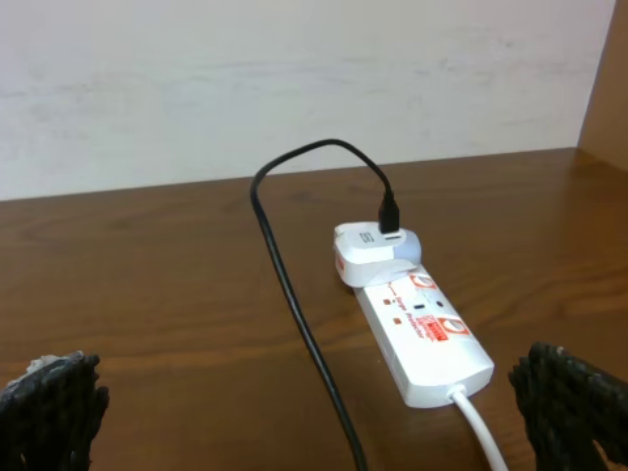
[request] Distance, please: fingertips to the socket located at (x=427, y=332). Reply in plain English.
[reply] The socket located at (x=427, y=332) sits 22.8 centimetres from the gripper's fingertips.
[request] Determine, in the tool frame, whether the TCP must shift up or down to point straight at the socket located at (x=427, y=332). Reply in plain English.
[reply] In the end effector's frame, pointing straight at the socket located at (x=427, y=332) requires the gripper to move down.
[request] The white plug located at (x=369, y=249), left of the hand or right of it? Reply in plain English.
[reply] The side of the gripper that the white plug located at (x=369, y=249) is on is the right.
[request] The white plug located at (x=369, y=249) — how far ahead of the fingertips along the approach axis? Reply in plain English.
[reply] The approach depth from the fingertips to the white plug located at (x=369, y=249) is about 23.7 centimetres.
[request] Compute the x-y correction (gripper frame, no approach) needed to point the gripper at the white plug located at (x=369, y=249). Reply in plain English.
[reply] The in-plane displacement from the gripper axis to the white plug located at (x=369, y=249) amounts to 5.7 centimetres to the right and 8.4 centimetres down.
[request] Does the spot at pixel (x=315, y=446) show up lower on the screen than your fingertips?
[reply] Yes.
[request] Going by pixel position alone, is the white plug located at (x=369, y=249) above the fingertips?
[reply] Yes.
